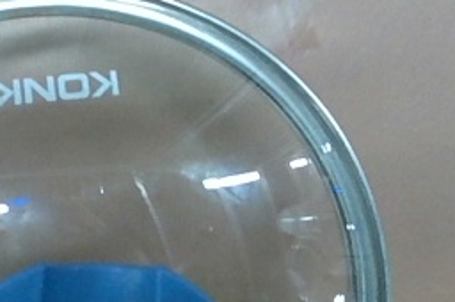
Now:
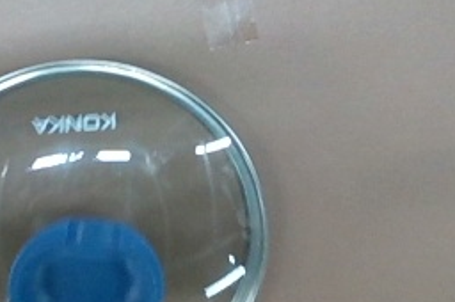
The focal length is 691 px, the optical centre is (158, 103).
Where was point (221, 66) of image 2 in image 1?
hidden
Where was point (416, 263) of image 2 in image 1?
out of view
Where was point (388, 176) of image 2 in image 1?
out of view
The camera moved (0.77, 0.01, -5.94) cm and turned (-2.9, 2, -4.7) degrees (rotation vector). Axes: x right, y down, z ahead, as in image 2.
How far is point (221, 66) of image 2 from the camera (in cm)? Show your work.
In image 1: hidden, so can't triangulate
Estimated depth ≈ 32.0 cm
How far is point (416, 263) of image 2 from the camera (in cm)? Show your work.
In image 1: out of view, so can't triangulate
Estimated depth ≈ 34.7 cm
